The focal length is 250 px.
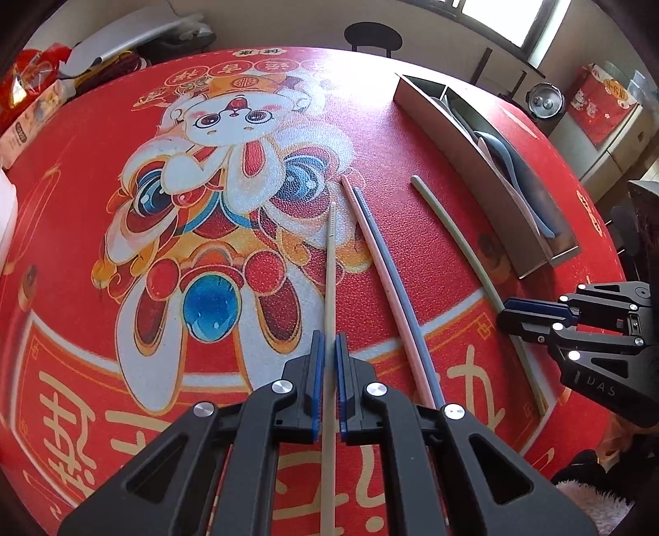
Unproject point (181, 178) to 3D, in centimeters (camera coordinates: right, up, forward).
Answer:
(-11.5, 7.6, 16.6)

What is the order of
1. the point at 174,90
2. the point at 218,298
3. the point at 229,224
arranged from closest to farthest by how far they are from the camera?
1. the point at 218,298
2. the point at 229,224
3. the point at 174,90

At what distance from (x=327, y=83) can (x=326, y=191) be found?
21.6 centimetres

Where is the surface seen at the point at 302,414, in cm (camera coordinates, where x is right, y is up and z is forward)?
(-0.8, -4.5, 7.3)

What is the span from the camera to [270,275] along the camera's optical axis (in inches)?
5.67

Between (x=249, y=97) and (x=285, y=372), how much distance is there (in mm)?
288

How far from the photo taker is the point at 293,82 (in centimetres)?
25.9

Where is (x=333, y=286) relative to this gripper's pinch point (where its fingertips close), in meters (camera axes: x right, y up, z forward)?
(0.004, 0.028, 0.013)

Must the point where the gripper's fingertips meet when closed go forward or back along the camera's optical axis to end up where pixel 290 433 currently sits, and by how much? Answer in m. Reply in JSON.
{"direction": "back", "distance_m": 0.064}

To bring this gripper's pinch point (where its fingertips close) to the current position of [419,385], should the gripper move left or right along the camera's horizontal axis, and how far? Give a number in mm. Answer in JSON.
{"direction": "right", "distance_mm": 51}

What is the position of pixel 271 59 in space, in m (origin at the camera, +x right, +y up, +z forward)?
(-0.093, 0.354, 0.300)

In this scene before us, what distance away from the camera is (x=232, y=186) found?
168 millimetres

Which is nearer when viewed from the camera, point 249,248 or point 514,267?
point 249,248

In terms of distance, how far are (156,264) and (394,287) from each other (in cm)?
15.0

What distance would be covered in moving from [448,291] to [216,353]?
0.485 ft

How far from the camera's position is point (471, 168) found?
0.639ft

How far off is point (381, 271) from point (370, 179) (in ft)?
0.274

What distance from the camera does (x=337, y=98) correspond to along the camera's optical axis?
0.820ft

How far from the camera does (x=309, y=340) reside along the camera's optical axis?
0.431 ft

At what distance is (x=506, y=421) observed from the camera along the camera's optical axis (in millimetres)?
121

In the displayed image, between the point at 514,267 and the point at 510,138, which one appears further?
the point at 510,138

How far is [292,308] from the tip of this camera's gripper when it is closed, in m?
0.026

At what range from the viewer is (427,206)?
188mm

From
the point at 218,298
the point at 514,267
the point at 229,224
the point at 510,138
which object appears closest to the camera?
the point at 218,298

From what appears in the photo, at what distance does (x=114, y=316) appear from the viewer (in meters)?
0.115

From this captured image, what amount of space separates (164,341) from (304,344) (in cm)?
8.0

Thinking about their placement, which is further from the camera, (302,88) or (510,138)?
(510,138)
